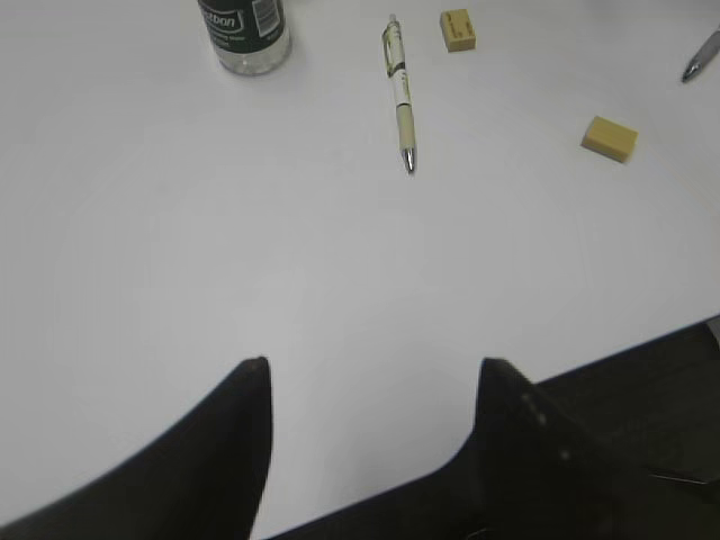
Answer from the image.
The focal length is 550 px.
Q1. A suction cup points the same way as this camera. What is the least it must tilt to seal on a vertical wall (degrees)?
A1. 67 degrees

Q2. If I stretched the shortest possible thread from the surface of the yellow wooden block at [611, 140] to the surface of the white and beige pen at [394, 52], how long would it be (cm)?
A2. 12 cm

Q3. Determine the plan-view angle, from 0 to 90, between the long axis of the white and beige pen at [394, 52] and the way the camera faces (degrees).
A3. 4 degrees

